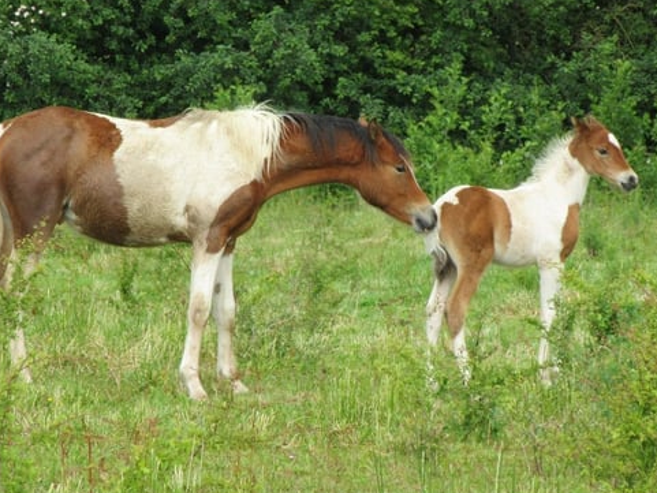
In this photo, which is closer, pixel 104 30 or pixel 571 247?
pixel 571 247

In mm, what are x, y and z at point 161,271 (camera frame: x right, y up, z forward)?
(-1287, -190, 21396)

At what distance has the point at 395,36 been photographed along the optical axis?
1729 inches

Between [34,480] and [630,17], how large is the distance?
36462 mm

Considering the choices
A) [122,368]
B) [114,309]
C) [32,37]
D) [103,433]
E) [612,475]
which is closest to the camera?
[612,475]

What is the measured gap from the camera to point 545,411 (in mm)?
14668

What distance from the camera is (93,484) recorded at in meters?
11.9

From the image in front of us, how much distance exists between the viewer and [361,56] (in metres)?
44.3

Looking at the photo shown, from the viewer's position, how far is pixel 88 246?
25.8 m

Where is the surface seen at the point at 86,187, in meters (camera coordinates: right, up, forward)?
(-1.57, 0.38, 17.95)

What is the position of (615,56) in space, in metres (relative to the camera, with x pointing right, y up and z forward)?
(4.70, 3.11, 45.22)

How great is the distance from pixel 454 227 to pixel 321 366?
4.74 feet

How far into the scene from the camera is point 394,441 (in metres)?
14.2

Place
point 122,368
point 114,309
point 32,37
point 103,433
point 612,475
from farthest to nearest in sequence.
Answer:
point 32,37
point 114,309
point 122,368
point 103,433
point 612,475

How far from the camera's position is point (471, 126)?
4380 centimetres

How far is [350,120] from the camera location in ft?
61.6

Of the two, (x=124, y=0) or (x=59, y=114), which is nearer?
(x=59, y=114)

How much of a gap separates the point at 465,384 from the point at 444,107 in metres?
27.0

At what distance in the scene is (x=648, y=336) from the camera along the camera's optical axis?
12.7 meters

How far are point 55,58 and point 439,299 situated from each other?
20.8 m

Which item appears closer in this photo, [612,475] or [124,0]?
[612,475]

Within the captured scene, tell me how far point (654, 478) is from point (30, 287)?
325 centimetres

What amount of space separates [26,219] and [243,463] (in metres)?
4.78
